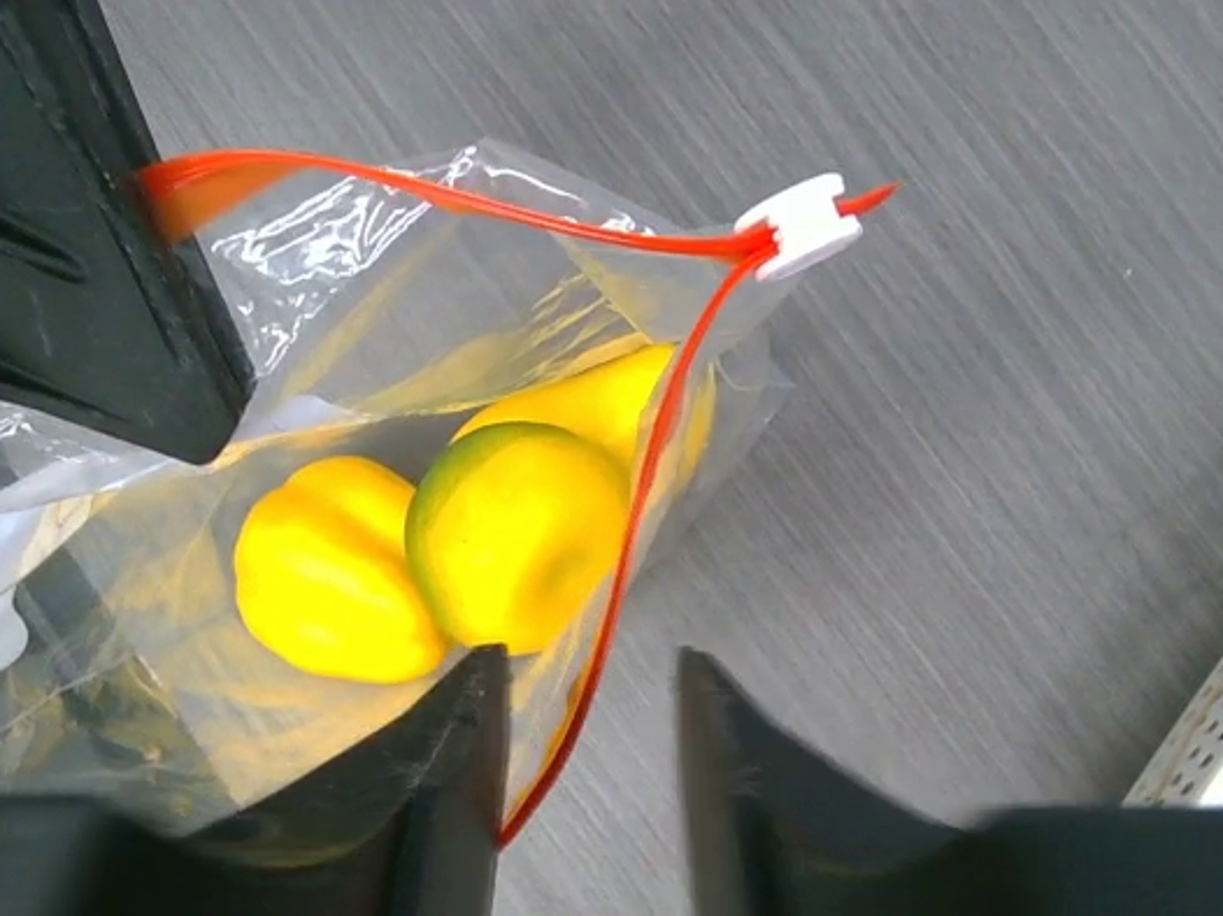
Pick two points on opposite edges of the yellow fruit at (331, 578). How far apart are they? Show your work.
Real size ≈ 7.7 cm
Endpoints: (307, 465), (354, 679)
Apparent size = √((354 - 307)² + (679 - 465)²) = 219 px
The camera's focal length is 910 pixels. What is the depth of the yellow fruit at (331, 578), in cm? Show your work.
Distance = focal length × real size / apparent size = 910 × 7.7 / 219 = 32.0 cm
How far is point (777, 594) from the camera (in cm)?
37.6
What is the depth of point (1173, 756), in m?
0.34
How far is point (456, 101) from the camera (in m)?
0.38
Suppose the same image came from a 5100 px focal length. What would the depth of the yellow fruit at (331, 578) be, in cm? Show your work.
Distance = focal length × real size / apparent size = 5100 × 7.7 / 219 = 179.3 cm
